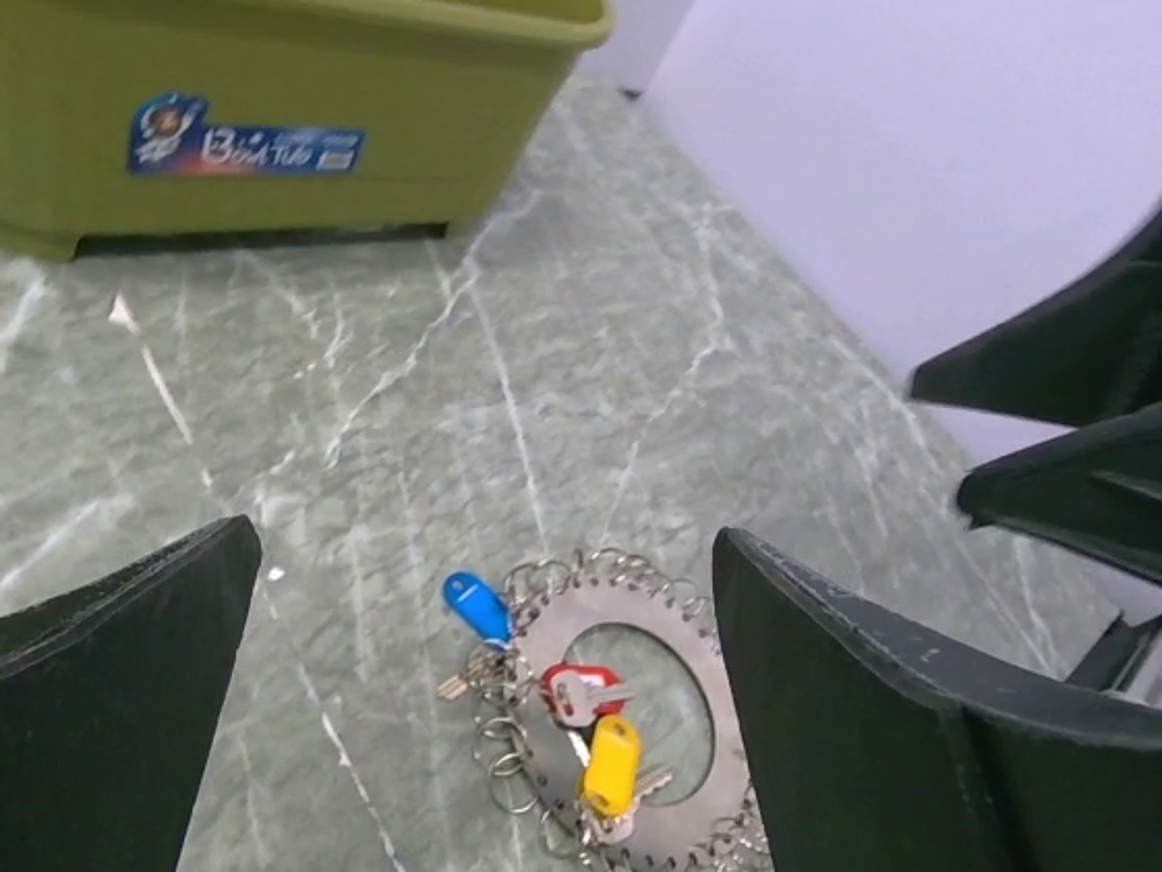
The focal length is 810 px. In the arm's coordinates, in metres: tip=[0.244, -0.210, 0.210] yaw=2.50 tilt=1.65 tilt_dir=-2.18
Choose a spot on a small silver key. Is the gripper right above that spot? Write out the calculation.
Small silver key: at (578, 699)
Spot straight below the gripper: (260, 861)
Gap right in the image ~ 0.123 m
Gap up in the image ~ 0.083 m
Image right, in the arm's axes = (cos(yaw), sin(yaw)) = (cos(2.50), sin(2.50)) = (-0.801, 0.598)
Image up, in the arm's axes = (-sin(yaw), cos(yaw)) = (-0.598, -0.801)
Move = gap right * image right + gap up * image up = 0.123 * (-0.801, 0.598) + 0.083 * (-0.598, -0.801) = (-0.148, 0.007) m
Target = tip + move = (0.244, -0.210) + (-0.148, 0.007) = (0.096, -0.203) m
Length of the move = sqrt((-0.148)**2 + 0.007**2) = 0.148 m
Lined up (within 0.02 m)? 0.148 >= 0.02, so no
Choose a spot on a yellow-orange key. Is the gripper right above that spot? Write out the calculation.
Yellow-orange key: at (614, 750)
Spot straight below the gripper: (260, 861)
Gap right in the image ~ 0.138 m
Gap up in the image ~ 0.062 m
Image right, in the arm's axes = (cos(yaw), sin(yaw)) = (cos(2.50), sin(2.50)) = (-0.801, 0.598)
Image up, in the arm's axes = (-sin(yaw), cos(yaw)) = (-0.598, -0.801)
Move = gap right * image right + gap up * image up = 0.138 * (-0.801, 0.598) + 0.062 * (-0.598, -0.801) = (-0.148, 0.033) m
Target = tip + move = (0.244, -0.210) + (-0.148, 0.033) = (0.096, -0.177) m
Length of the move = sqrt((-0.148)**2 + 0.033**2) = 0.152 m
Lined up (within 0.02 m)? 0.152 >= 0.02, so no
